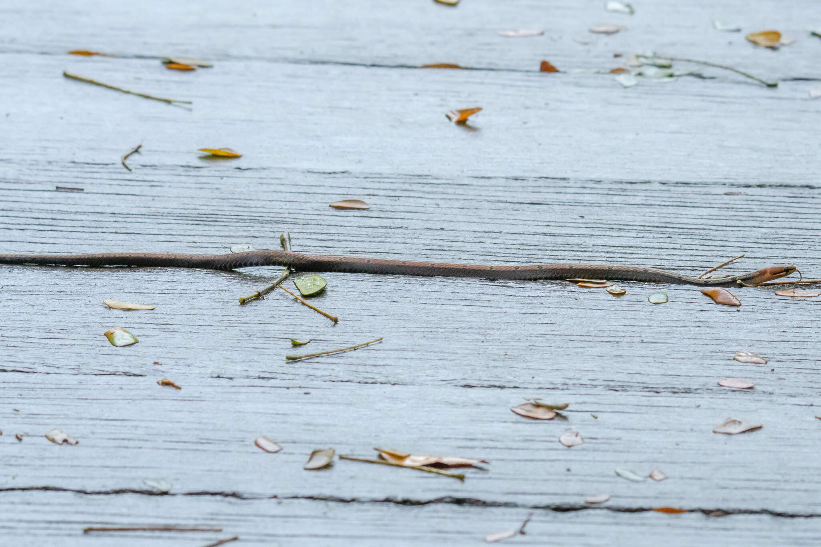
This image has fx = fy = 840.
Q: How long is the fallen leaf @ (x=425, y=459) in reality?
A) 8.4 centimeters B) 4.1 centimeters
A: B)
Q: Actual length of the thin twig @ (x=147, y=529), please.
A) 4.9 centimeters B) 9.0 centimeters C) 2.7 centimeters D) 16.5 centimeters
A: A)
